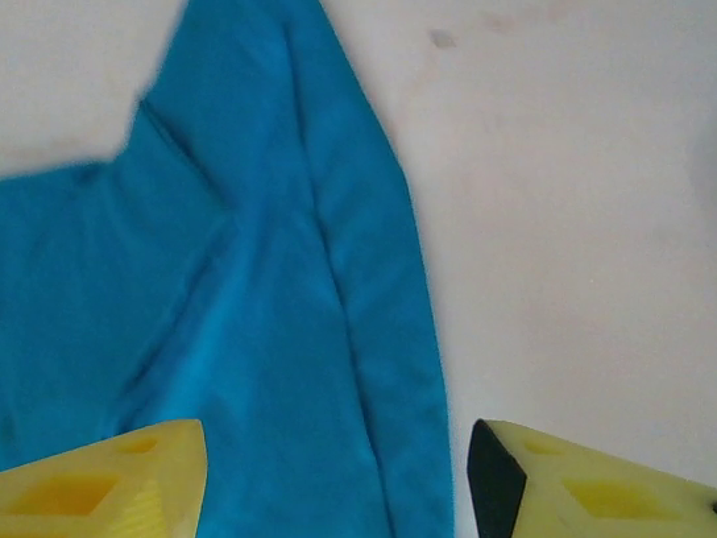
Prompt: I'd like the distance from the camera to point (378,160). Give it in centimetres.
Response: Depth: 22.0 centimetres.

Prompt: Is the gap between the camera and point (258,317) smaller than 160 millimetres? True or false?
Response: false

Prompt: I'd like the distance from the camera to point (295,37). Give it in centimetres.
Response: Roughly 21.7 centimetres from the viewpoint.

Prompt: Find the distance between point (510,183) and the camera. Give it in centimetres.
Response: It's about 21.7 centimetres away.

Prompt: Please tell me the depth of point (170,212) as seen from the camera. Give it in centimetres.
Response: 22.0 centimetres or so.

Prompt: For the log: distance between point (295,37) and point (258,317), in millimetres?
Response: About 123 millimetres apart.

